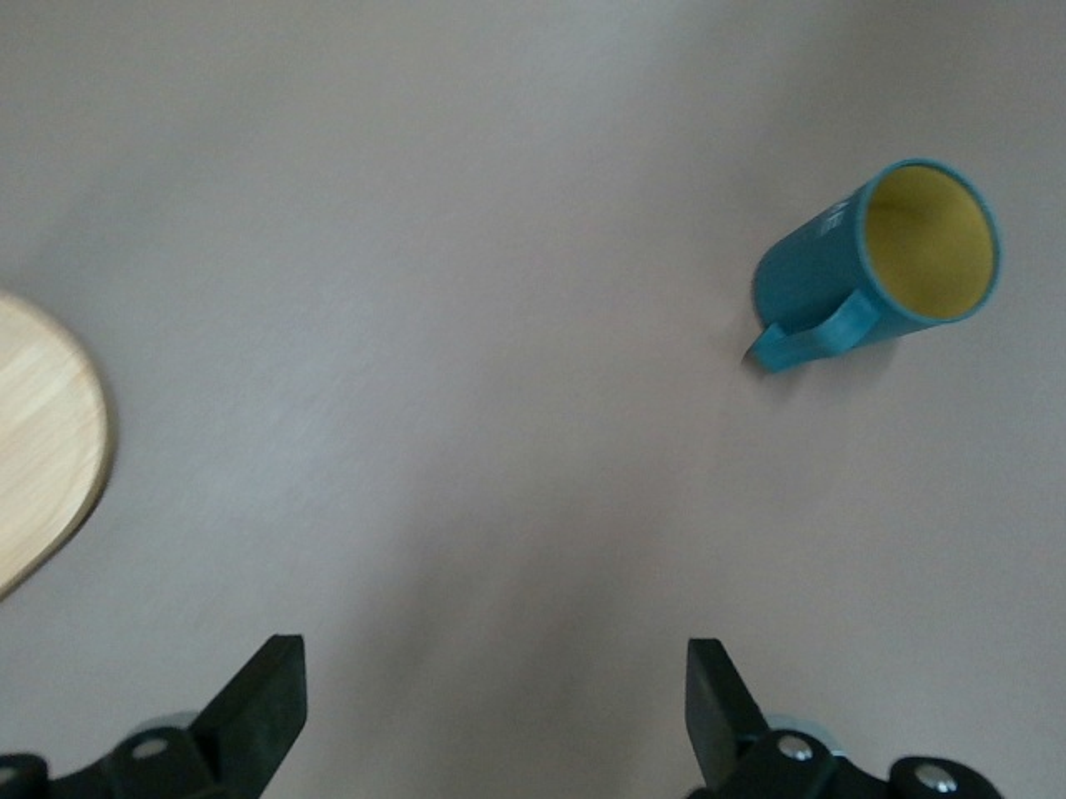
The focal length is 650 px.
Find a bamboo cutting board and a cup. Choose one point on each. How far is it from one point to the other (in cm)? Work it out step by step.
Bamboo cutting board: pixel (54, 411), depth: about 28.5 cm
Cup: pixel (901, 258), depth: about 33.4 cm
Offset in the image plane: about 41.3 cm
Depth offset = 33.4 - 28.5 = 4.9 cm
Total distance = sqrt(offset in the image plane^2 + depth offset^2) = sqrt(41.3^2 + 4.9^2) = 41.6 cm
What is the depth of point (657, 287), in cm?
36.9
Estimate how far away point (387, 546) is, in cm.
31.7
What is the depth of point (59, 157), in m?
0.306
